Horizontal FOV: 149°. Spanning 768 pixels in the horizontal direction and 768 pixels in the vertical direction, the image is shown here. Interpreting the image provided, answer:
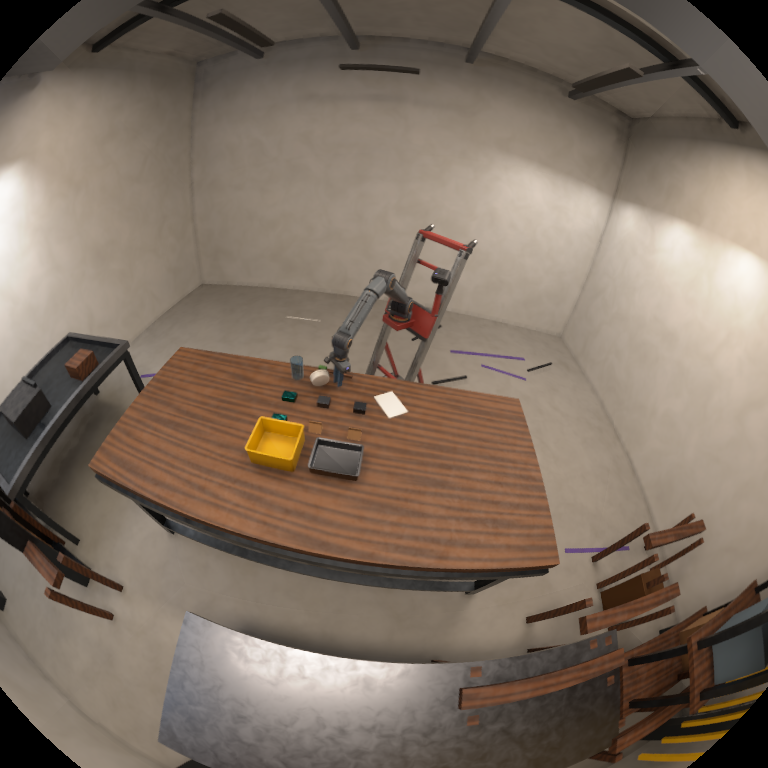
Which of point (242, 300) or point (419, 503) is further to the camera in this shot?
point (242, 300)

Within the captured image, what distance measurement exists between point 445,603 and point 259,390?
5.548ft

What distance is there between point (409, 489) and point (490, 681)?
95.9 cm

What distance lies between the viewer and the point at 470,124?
2579 millimetres

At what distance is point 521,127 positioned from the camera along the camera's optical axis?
246.9 centimetres

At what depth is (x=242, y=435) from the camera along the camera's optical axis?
1220 mm

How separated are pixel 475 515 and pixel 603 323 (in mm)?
3750

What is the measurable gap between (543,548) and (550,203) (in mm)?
4162

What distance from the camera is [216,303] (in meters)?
3.863

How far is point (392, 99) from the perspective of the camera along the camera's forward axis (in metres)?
2.458

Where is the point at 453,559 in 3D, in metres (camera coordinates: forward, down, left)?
(0.924, 0.640, -0.254)

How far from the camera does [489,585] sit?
1.296 meters

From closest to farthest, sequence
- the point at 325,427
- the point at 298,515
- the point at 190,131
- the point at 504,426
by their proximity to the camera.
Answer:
the point at 298,515, the point at 325,427, the point at 504,426, the point at 190,131

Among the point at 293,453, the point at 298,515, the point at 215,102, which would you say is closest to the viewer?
the point at 298,515

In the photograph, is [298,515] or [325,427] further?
[325,427]

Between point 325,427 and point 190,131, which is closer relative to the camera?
point 325,427

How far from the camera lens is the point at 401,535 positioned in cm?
98.4

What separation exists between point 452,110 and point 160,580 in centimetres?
538.3

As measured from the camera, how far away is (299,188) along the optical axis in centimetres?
334.3

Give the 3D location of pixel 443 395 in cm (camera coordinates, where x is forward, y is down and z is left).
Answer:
(159.4, 6.3, -32.6)

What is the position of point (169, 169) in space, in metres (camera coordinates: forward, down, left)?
(2.600, -3.054, 3.054)

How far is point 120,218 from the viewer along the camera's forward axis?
2.148 m

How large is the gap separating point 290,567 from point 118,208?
4.184 meters
